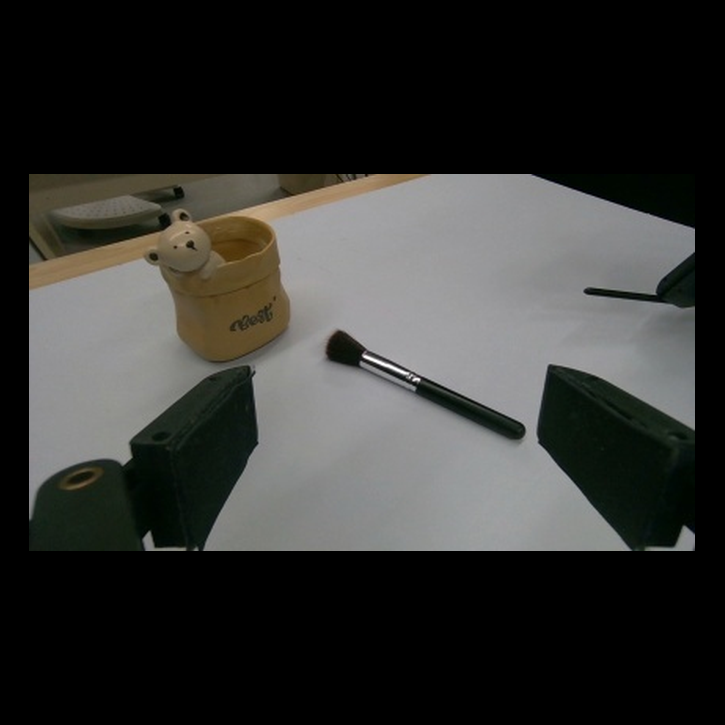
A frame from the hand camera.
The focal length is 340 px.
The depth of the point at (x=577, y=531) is 18.0 cm.
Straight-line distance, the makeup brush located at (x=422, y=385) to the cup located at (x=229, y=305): 13.9 cm.
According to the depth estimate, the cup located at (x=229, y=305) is 22.2 cm from the camera.
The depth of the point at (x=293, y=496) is 18.9 cm.
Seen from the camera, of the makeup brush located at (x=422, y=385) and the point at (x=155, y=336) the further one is the point at (x=155, y=336).
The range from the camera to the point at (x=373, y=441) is 21.4 cm.
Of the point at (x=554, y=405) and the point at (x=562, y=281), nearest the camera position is the point at (x=554, y=405).
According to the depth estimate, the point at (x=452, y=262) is 36.2 cm from the camera.
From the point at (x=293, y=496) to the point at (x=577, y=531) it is 15.4 cm.
